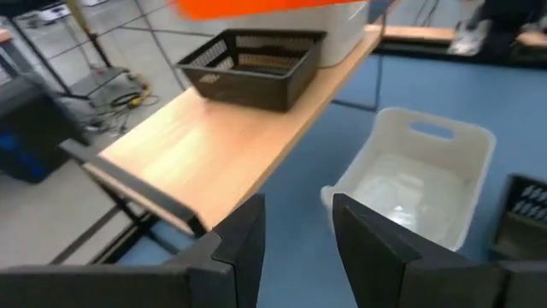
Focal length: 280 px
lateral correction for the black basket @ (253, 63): Left
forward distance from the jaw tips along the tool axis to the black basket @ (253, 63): 33.1 centimetres
